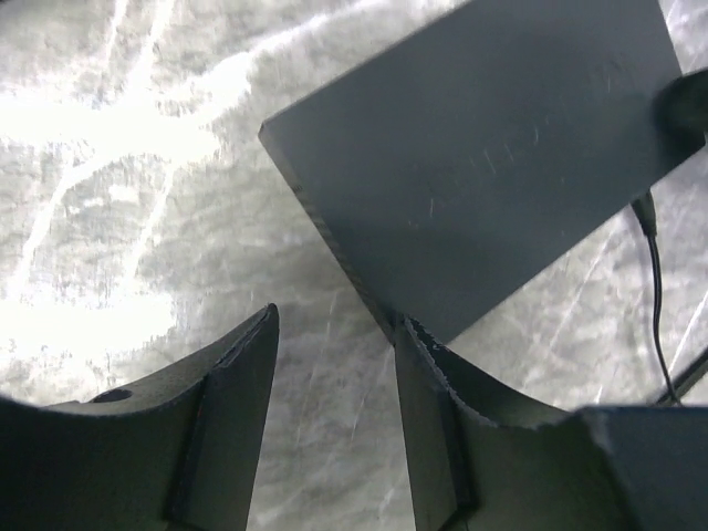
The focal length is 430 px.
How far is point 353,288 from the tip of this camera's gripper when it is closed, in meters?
0.026

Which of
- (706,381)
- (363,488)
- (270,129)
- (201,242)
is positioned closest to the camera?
(270,129)

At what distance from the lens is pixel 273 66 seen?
6.08 inches

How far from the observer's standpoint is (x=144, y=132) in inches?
5.73

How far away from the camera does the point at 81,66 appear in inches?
5.43

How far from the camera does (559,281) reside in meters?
0.201

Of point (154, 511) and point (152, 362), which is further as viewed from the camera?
point (152, 362)

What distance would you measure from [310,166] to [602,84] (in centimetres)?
11.8

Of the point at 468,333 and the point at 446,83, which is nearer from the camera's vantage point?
the point at 446,83

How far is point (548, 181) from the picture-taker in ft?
0.532

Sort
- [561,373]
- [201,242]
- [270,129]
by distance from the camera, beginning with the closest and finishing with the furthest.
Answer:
[270,129] → [201,242] → [561,373]

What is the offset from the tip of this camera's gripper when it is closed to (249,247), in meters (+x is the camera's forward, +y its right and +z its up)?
(0.011, -0.032, 0.025)

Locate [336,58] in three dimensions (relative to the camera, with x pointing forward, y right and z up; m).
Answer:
(0.160, -0.006, 0.078)

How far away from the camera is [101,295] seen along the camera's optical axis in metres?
0.148

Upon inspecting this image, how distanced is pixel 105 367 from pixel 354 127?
11.9cm

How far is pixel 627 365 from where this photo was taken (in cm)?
21.9

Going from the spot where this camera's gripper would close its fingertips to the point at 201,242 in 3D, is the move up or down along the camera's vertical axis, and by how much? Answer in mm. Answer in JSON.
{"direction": "up", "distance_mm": 27}

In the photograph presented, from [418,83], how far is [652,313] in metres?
0.174

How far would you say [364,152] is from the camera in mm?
141

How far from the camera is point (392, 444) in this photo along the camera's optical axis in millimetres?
187

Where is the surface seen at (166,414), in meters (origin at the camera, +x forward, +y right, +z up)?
(0.063, -0.027, -0.021)

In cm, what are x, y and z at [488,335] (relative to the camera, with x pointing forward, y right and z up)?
(19.4, 6.1, -3.0)

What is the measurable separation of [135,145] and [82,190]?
0.075 feet

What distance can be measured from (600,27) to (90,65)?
0.181 meters

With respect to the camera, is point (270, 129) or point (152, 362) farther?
point (152, 362)

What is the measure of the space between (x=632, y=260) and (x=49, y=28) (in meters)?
0.256

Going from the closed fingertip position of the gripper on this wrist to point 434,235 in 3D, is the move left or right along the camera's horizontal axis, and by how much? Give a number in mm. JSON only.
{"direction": "right", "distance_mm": 35}
